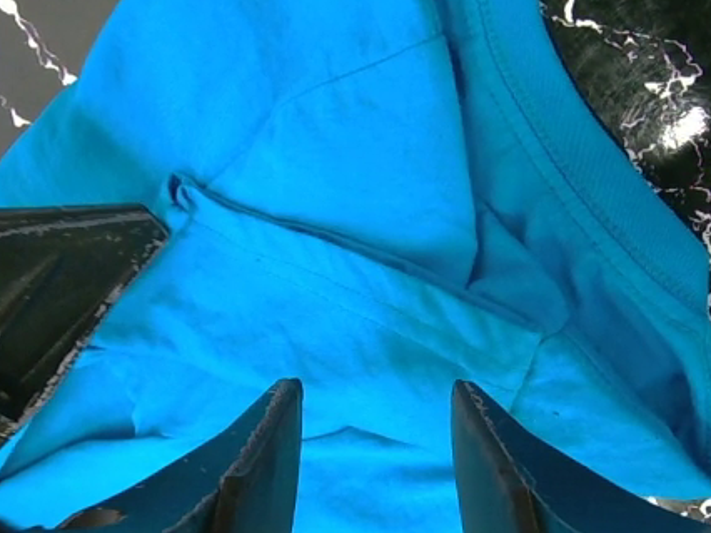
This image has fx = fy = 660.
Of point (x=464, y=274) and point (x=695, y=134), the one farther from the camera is point (x=464, y=274).
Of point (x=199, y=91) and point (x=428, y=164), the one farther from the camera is point (x=199, y=91).
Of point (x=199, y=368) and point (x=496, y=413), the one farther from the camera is point (x=199, y=368).
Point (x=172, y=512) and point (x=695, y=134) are 6 inches apart.
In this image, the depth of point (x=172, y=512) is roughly 3 inches.
